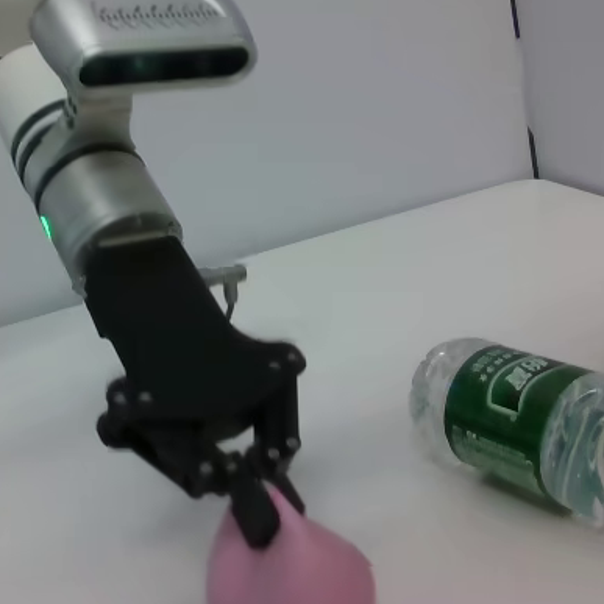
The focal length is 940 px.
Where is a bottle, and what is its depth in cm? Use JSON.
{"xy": [561, 429], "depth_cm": 39.0}
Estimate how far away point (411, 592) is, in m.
0.391
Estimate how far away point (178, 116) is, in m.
0.844
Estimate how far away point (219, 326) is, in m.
0.412
